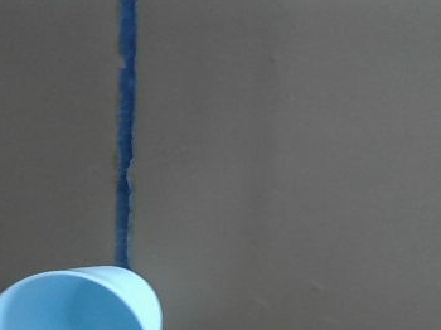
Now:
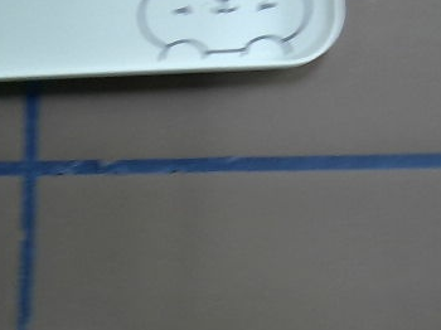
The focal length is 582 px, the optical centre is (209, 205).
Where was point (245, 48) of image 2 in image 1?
out of view
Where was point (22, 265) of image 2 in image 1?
[122, 98]
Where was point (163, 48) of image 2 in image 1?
out of view
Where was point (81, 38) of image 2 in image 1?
out of view
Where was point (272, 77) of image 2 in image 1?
out of view
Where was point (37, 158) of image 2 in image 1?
out of view
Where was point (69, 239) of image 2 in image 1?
[179, 69]
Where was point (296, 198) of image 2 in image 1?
out of view
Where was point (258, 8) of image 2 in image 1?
out of view
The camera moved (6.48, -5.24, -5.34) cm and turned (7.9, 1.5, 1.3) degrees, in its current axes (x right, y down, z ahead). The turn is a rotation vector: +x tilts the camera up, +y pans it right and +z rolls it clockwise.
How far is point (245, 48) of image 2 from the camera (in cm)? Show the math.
In image 1: out of view, so can't triangulate
Depth by eye ≈ 38.4 cm
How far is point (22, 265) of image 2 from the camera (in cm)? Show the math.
In image 1: (122, 98)
Lens distortion: small
With the camera's turn undone = (122, 98) rotated by (-7.9, -1.5, -1.3) degrees = (106, 181)
Shift in x = 106 - 22 = 84 px
Pixels from centre = 106 - 209 = -103 px
Depth = (focal length · move right - pixels from centre · move ahead) / shift = (582 · 6.48 - (-103) · (-5.34)) / 84 = (3771.36 - 550.02) / 84 = 3221.34 / 84 = 38.3 cm
